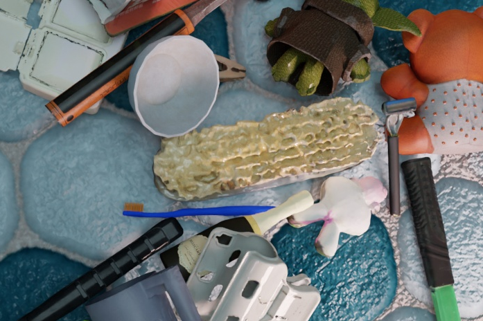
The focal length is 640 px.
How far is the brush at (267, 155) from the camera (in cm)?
72.9
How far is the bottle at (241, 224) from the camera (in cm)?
71.5
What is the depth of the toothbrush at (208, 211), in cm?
73.1
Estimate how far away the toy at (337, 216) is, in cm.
75.0
